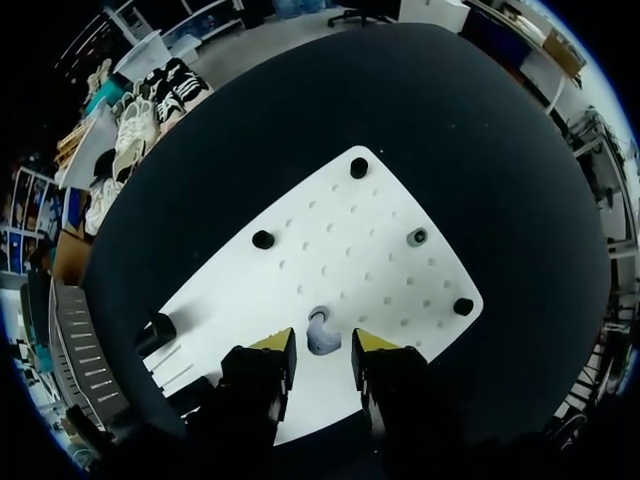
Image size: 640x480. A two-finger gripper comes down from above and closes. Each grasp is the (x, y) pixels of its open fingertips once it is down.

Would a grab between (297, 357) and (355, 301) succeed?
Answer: Yes

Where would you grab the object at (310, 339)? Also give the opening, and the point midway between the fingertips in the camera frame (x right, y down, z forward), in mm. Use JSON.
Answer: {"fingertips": [[298, 344], [345, 307]], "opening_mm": 38, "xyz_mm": [-2, 47, 124]}

